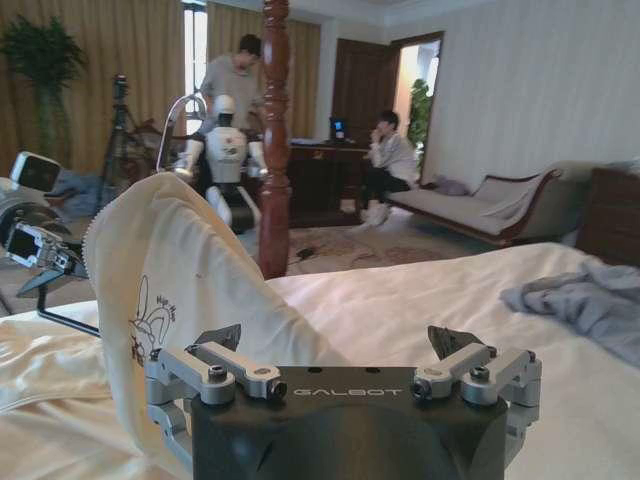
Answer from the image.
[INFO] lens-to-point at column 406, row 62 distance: 472 cm
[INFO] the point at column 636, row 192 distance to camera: 243 cm
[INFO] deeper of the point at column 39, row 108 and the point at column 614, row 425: the point at column 39, row 108
